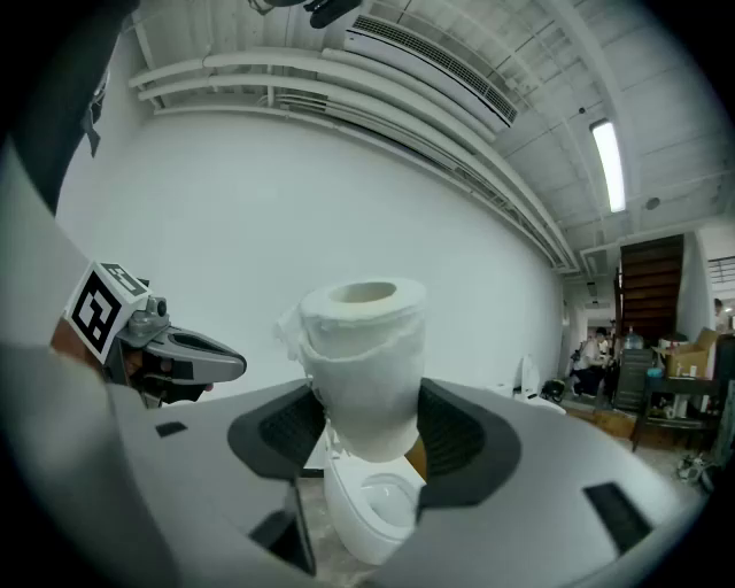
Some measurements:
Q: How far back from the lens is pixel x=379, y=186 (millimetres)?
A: 1170
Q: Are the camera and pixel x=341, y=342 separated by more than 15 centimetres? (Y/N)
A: N
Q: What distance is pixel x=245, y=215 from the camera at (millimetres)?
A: 847
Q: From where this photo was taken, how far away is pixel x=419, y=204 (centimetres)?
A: 128.1
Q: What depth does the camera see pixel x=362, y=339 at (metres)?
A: 0.078
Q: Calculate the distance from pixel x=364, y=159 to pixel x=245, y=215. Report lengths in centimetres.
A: 96.0
